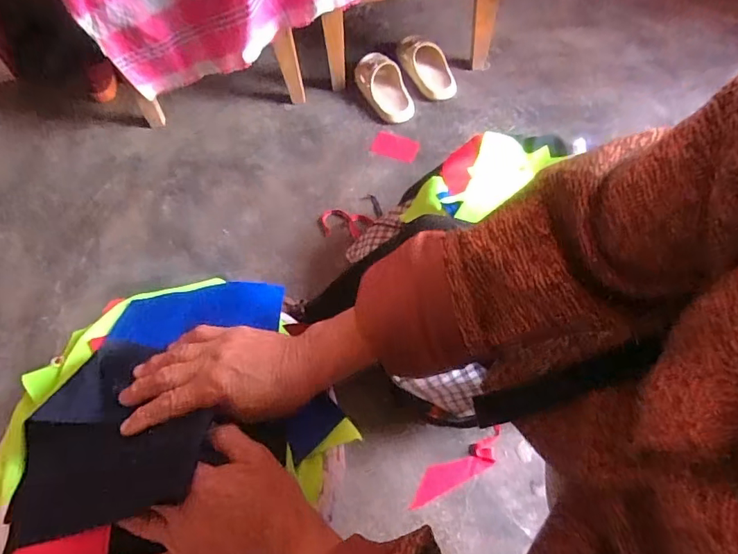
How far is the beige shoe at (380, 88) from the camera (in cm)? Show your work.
Edges: (367, 54), (402, 123)
Actual span across the line of sight ≈ 18.1 cm
Span in the image = sqrt((402 - 367)^2 + (123 - 54)^2) = 77 px
Focal length ≈ 500 px
Depth = focal length * actual span / span in the image = 500 * 18.1 / 77 = 117.5 cm
